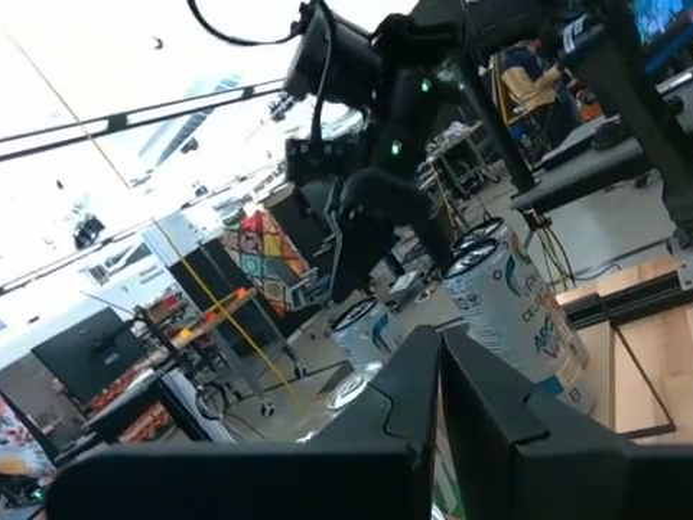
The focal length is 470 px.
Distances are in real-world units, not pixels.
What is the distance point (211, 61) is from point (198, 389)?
8.295ft

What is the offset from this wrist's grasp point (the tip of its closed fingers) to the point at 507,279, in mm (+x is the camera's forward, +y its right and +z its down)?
(222, 96, -6)

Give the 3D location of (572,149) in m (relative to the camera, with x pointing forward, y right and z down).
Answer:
(1.140, 0.577, -0.283)

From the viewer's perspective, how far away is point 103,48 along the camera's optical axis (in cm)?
338.6

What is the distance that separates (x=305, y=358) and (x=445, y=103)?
4.472m

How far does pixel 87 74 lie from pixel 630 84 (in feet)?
11.866

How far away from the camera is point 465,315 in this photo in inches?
13.81

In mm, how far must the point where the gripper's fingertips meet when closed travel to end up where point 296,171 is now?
297

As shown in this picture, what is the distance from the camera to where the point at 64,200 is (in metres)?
4.360

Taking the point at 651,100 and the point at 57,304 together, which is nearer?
the point at 651,100

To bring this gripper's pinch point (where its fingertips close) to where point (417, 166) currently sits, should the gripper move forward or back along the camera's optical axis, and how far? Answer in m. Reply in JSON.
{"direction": "forward", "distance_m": 0.282}

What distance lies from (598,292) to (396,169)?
22.72 inches

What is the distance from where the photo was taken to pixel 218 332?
398.1 centimetres

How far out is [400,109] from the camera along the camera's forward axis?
0.381 meters

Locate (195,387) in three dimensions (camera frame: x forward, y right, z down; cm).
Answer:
(337.7, -104.4, 89.4)

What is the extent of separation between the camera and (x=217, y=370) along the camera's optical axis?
4.015m

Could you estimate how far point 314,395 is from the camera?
379.3 centimetres

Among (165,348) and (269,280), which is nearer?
(165,348)

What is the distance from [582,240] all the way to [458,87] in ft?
10.944

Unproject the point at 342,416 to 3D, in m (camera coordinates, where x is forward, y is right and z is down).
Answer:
(0.065, 0.000, 0.022)

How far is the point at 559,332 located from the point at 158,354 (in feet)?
11.206

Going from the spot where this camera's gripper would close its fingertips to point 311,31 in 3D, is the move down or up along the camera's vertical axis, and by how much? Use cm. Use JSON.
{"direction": "up", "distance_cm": 19.3}

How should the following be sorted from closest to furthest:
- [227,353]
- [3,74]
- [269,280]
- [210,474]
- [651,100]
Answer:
[210,474], [651,100], [3,74], [227,353], [269,280]

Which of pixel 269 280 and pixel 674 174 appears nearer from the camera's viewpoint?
pixel 674 174

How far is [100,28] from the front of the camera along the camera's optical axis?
3.368m

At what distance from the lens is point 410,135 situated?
0.382m

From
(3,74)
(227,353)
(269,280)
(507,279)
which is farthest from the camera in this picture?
(269,280)
